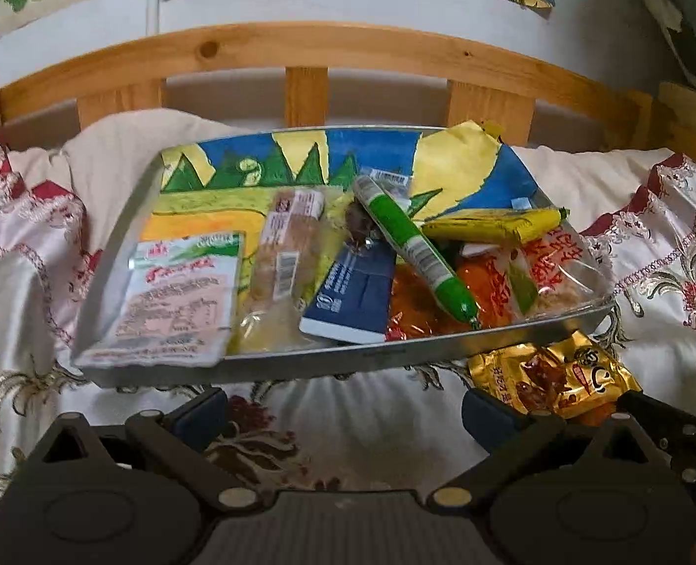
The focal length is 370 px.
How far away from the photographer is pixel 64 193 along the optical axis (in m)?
0.238

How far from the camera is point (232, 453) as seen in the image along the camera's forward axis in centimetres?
15.3

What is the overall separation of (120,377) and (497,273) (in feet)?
0.760

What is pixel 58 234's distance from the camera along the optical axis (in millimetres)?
213

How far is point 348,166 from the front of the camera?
34.3 centimetres

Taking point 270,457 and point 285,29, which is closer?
point 270,457

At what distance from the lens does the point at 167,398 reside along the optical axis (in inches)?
6.95

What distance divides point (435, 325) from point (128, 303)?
0.205 m

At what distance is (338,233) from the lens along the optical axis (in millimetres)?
242

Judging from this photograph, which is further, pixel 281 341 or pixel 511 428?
pixel 281 341

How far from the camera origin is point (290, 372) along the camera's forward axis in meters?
0.188

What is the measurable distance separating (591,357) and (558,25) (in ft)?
1.588

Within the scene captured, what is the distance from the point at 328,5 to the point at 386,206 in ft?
1.030

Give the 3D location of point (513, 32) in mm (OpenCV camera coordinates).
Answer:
(225, -347, 378)

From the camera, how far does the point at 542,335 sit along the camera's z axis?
7.81 inches

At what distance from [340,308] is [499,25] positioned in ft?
1.488

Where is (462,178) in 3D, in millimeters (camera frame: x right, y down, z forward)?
(113, -104, 340)

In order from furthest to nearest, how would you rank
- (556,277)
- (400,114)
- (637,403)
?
1. (400,114)
2. (556,277)
3. (637,403)

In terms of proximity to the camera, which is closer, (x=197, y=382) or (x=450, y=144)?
(x=197, y=382)

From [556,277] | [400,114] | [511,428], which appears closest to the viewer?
[511,428]

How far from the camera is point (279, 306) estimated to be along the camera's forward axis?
0.197m

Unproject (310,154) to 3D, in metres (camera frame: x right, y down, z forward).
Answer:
(-0.037, -0.126, 0.345)

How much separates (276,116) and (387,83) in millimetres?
131
